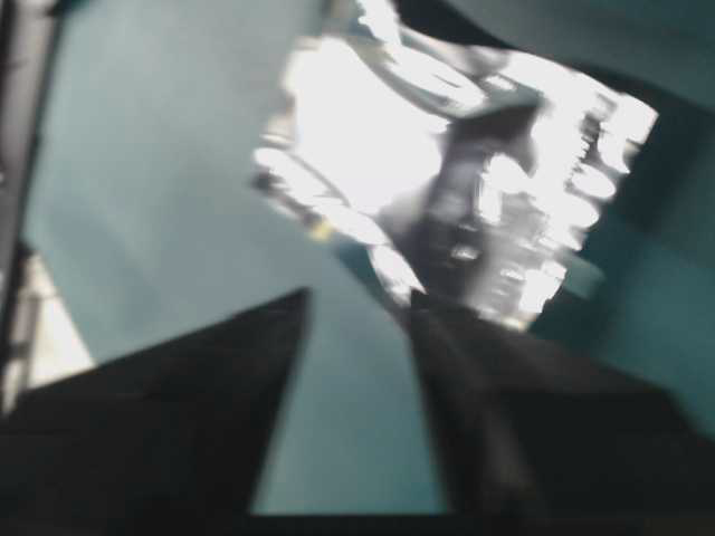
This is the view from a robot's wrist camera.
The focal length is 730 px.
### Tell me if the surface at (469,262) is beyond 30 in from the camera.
no

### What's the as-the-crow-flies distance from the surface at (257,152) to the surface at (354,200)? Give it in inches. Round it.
Looks like 3 in.

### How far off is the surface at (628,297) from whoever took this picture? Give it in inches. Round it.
9 in from the camera.

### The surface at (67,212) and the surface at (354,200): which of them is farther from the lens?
The surface at (67,212), it's more distant.

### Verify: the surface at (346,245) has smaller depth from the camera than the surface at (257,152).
yes

